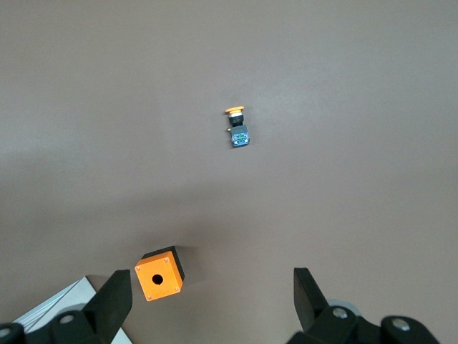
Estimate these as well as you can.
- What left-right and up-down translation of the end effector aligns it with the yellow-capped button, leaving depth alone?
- right: 1.1 inches, up: 4.0 inches
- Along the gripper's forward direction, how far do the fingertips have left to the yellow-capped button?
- 15.8 inches
